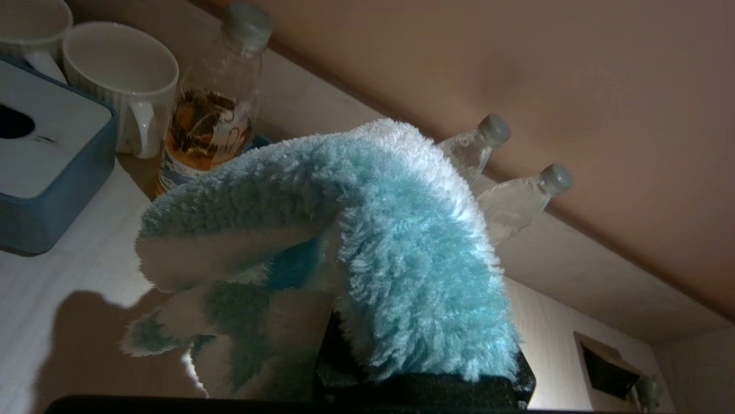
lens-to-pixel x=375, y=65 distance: 40cm
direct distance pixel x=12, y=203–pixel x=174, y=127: 12cm
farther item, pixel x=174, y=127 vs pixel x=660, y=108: pixel x=660, y=108
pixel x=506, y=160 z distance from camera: 47cm
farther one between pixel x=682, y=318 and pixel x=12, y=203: pixel x=682, y=318
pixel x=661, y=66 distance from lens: 36cm
